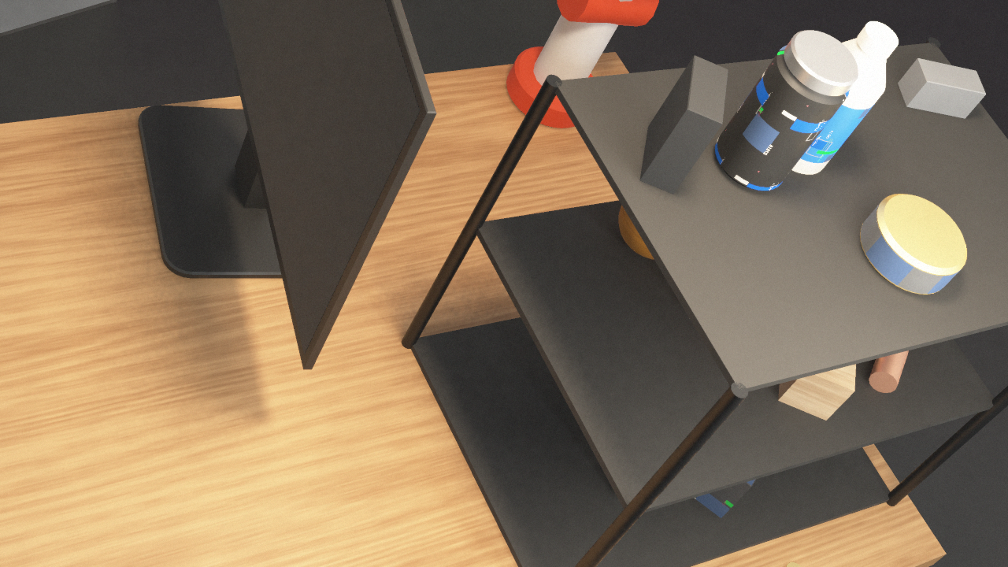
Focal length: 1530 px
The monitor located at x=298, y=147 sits 1.36 metres from the camera.
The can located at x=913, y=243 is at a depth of 1.24 metres.
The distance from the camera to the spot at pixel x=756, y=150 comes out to 1.23 metres.
